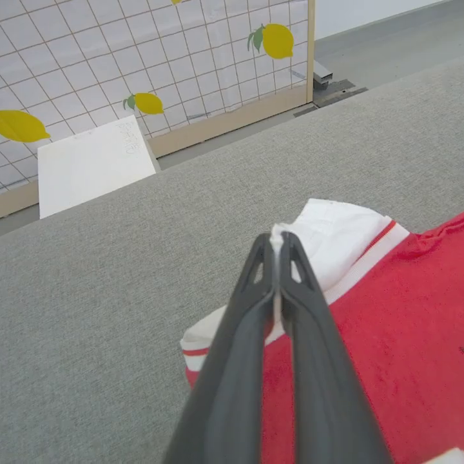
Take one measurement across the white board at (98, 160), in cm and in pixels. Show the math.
Real span ≈ 22.7 cm
Edges: (38, 183), (147, 142)
Span in the image = √((147 − 38)² + (183 − 142)²) = 116 px
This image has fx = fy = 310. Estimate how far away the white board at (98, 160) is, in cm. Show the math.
Depth = focal length × real span / span in the image = 310 × 22.7 / 116 = 60.7 cm
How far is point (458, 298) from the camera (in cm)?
18.9
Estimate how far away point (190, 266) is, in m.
0.221
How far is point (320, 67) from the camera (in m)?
0.881
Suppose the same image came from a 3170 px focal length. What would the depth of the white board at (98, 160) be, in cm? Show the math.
Depth = focal length × real span / span in the image = 3170 × 22.7 / 116 = 620.3 cm
